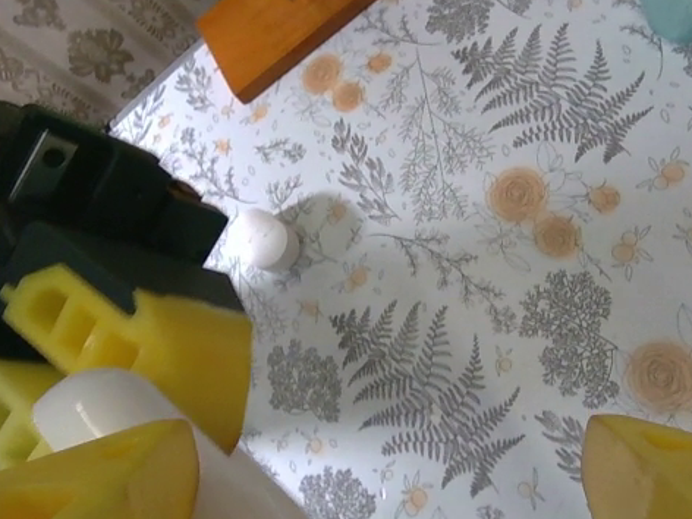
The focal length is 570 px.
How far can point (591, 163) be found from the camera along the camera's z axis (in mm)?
374

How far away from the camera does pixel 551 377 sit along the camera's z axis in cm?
35.0

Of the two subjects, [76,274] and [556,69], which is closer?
[76,274]

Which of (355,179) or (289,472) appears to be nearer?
(289,472)

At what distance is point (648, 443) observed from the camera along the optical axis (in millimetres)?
77

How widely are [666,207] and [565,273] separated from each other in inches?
2.95

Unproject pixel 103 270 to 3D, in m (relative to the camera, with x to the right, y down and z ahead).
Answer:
(-0.056, 0.002, 0.136)

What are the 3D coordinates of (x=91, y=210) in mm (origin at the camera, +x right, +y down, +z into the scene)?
(-73, -14, 168)

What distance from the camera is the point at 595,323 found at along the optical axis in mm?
346

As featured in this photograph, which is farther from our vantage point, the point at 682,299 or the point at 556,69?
the point at 556,69

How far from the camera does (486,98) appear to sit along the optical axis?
1.390ft

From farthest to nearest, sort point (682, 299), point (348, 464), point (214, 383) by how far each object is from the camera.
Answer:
point (348, 464), point (682, 299), point (214, 383)

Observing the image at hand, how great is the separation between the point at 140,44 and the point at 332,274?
1.291 feet

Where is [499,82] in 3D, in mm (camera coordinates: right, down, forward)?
(117, -135, 423)

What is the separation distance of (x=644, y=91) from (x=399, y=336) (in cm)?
23.8

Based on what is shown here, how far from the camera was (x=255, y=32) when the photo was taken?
1.746 ft

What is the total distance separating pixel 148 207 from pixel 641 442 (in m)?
0.148

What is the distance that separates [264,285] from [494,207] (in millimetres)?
192

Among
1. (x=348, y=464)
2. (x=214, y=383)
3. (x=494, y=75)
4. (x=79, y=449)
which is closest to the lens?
(x=79, y=449)

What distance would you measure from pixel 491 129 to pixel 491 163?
2.7cm

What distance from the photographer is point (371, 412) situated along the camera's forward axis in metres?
0.397

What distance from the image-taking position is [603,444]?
0.085 m

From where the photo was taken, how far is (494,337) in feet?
1.223
